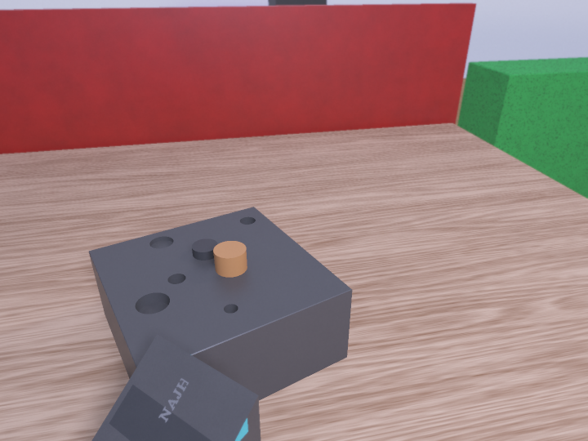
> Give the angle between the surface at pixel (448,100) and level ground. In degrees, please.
90
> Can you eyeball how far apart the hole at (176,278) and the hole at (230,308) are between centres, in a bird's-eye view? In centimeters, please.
5.5
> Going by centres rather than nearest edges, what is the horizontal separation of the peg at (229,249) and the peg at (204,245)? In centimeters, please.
3.1
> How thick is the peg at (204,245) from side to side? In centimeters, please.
2.0
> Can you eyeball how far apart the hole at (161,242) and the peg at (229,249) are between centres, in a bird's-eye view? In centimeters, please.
7.3
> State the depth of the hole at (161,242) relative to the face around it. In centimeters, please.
0.4
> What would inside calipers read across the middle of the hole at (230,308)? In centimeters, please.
1.0
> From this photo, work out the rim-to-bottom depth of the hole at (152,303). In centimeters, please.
0.9
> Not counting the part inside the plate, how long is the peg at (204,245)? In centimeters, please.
0.8
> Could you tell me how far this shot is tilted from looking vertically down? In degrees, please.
61
